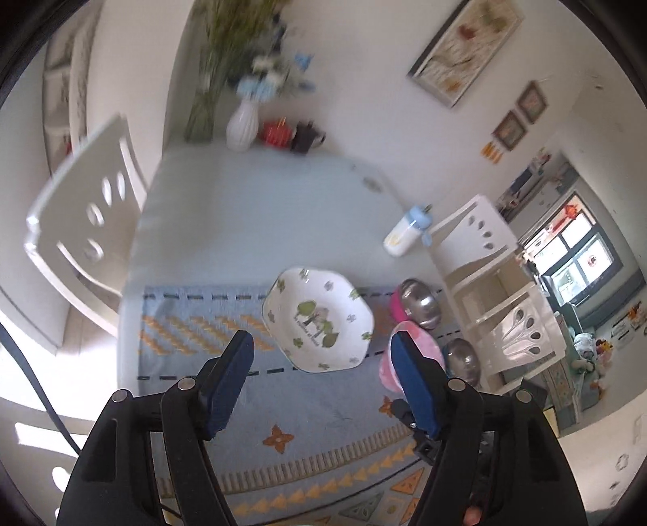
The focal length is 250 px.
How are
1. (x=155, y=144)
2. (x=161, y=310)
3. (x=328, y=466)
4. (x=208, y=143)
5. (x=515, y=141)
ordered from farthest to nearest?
(x=515, y=141) → (x=208, y=143) → (x=155, y=144) → (x=161, y=310) → (x=328, y=466)

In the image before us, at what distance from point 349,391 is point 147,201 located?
0.53m

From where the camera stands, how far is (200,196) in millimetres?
483

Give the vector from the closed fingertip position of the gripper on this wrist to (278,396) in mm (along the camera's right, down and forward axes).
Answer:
(-62, 147, 192)

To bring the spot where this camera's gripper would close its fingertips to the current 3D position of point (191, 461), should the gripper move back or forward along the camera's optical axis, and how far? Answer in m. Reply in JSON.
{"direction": "back", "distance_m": 0.088}

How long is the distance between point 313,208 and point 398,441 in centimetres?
55.4

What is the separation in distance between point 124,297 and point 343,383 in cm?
38.0

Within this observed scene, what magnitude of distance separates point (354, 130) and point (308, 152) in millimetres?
194

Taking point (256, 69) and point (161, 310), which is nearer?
point (161, 310)

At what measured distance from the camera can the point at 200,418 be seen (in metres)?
0.06

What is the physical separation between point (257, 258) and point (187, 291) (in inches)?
5.79

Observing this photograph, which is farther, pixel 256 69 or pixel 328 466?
pixel 256 69

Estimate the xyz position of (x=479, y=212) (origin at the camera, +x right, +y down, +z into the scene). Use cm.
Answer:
(83.3, -30.4, 109.2)

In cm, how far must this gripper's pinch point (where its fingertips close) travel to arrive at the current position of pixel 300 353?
26.7

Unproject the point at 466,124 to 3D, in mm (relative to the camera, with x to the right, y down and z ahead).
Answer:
(670, -670, 855)

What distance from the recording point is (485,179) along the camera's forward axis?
120.8cm

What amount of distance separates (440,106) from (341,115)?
43.5 cm

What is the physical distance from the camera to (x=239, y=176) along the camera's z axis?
0.58 meters

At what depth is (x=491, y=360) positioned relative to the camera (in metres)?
0.85

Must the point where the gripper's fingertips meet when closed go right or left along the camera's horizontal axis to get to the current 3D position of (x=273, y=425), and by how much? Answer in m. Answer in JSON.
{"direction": "left", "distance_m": 0.066}

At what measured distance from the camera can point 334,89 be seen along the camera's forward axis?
25.61 inches

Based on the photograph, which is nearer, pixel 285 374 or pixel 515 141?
pixel 285 374

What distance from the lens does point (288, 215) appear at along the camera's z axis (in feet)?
1.86

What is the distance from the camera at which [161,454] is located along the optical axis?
197 millimetres

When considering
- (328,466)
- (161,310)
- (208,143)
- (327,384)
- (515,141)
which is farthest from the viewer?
(515,141)

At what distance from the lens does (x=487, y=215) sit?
1.05 meters

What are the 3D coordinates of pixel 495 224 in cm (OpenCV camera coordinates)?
(87.8, -23.0, 101.6)
